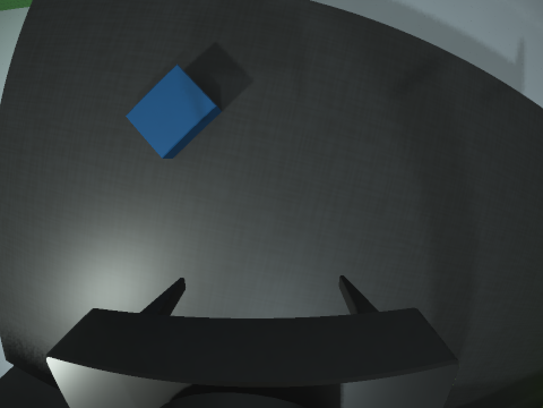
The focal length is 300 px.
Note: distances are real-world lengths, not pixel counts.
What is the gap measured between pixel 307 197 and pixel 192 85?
0.167m

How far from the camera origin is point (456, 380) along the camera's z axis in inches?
14.80

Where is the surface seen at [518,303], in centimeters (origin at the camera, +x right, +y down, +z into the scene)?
(40.7, 16.3, 36.1)

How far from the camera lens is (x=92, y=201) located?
1.046ft

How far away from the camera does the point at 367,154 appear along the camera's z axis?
0.321 metres

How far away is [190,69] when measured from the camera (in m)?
0.302

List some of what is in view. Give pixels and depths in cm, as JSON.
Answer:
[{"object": "block", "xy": [173, 112], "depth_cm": 27.1}]

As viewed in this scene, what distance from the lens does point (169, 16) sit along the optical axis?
0.291 m

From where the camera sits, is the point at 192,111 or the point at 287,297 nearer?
the point at 192,111

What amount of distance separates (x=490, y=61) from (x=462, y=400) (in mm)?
1209

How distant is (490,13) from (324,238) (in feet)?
4.454

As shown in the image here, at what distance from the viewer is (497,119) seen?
1.045 feet

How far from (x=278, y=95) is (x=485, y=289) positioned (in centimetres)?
39.2

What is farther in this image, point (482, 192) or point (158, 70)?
point (482, 192)

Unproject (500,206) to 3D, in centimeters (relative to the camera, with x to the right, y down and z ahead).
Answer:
(31.8, 0.4, 33.5)

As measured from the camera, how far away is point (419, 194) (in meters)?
0.329

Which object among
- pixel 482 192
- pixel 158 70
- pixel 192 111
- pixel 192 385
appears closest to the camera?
pixel 192 385

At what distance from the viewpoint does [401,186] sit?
32.7 centimetres
